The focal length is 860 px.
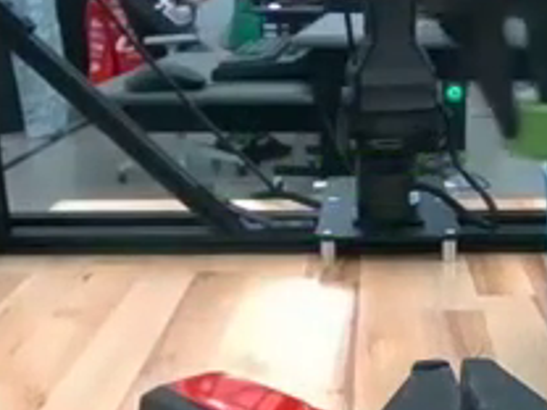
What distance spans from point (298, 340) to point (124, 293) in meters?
0.177

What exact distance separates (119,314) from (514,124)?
36.1cm

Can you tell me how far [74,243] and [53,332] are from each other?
0.600ft

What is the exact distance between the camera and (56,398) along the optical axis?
0.539 m

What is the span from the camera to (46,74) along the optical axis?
769mm

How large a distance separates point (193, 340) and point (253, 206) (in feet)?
0.850

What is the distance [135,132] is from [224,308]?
20.0cm

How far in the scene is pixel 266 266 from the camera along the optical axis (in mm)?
750

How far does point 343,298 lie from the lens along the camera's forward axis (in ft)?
2.208

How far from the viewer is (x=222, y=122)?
1336 millimetres

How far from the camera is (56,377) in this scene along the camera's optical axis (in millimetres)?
567

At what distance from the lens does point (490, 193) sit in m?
0.826

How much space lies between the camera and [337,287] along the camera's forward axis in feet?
2.273

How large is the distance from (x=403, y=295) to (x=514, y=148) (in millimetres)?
270

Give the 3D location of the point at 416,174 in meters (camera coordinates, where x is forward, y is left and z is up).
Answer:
(0.770, -0.132, 0.027)

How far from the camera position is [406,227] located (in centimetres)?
76.4

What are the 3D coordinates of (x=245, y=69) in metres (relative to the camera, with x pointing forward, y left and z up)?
(1.448, 0.040, 0.223)

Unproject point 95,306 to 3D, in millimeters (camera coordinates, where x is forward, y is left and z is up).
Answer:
(681, 135, -79)
